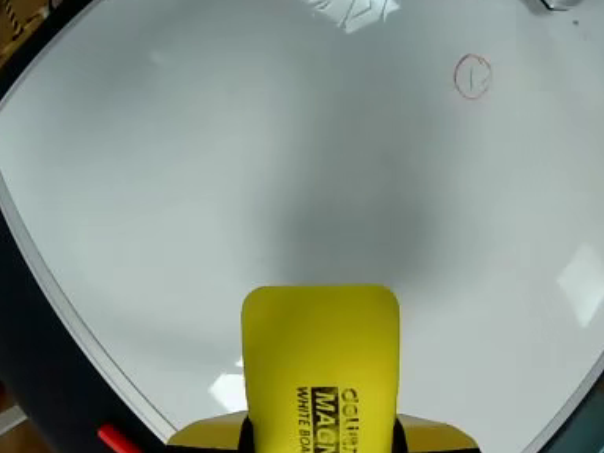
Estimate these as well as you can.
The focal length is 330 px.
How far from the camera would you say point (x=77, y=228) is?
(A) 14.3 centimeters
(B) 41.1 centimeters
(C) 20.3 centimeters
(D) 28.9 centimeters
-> C
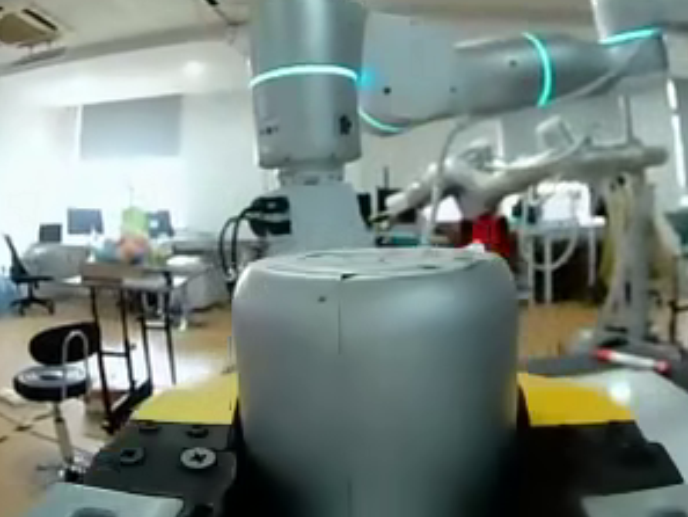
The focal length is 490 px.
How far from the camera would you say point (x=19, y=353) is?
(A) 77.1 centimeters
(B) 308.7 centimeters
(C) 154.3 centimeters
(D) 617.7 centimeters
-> B
